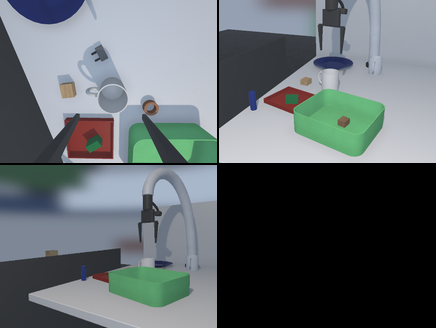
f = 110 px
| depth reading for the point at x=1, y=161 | 44.0 centimeters |
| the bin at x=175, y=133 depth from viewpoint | 32.1 centimeters |
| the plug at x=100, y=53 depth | 31.4 centimeters |
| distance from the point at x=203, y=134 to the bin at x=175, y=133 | 8.0 centimeters |
